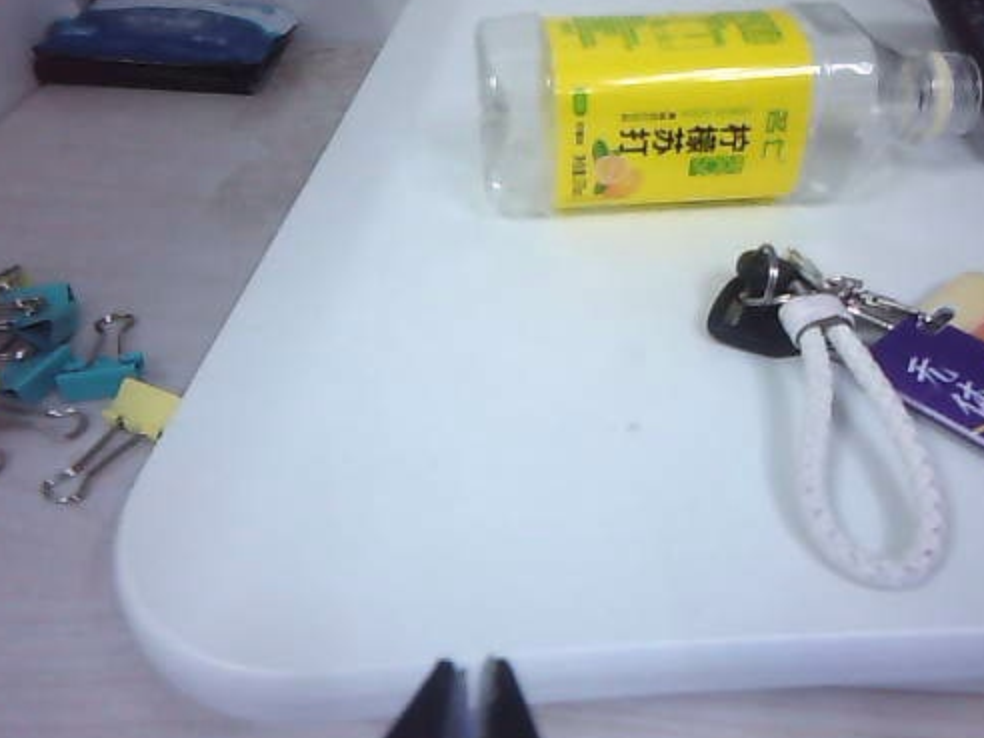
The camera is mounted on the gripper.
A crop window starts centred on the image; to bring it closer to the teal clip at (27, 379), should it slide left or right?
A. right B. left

B

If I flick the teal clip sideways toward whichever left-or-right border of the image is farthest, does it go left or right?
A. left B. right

B

